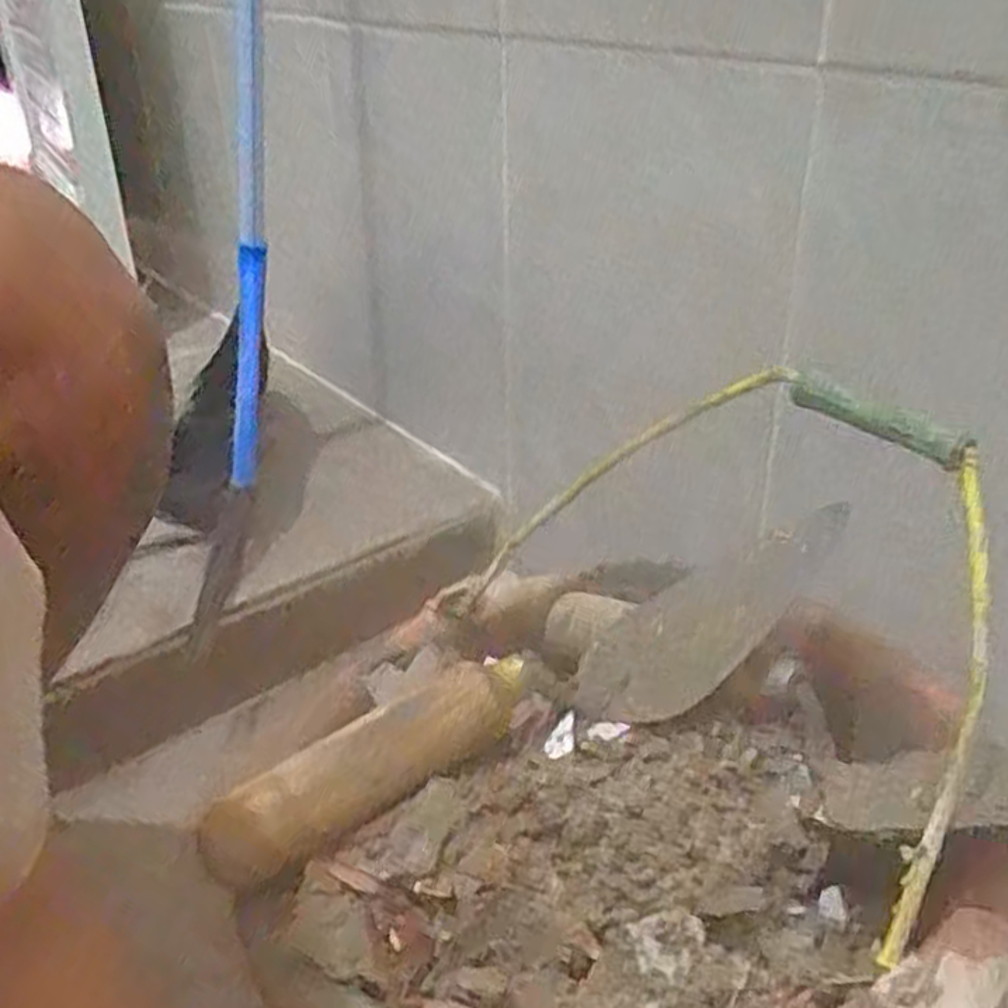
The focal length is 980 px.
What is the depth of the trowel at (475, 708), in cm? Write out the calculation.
Endpoints: (200, 847), (803, 589)
Actual size ≈ 25.1 cm
Size in pixels = √((803 - 200)² + (847 - 589)²) = 656 px
Distance from the camera = focal length × actual size / size in pixels = 980 × 25.1 / 656 = 37.5 cm
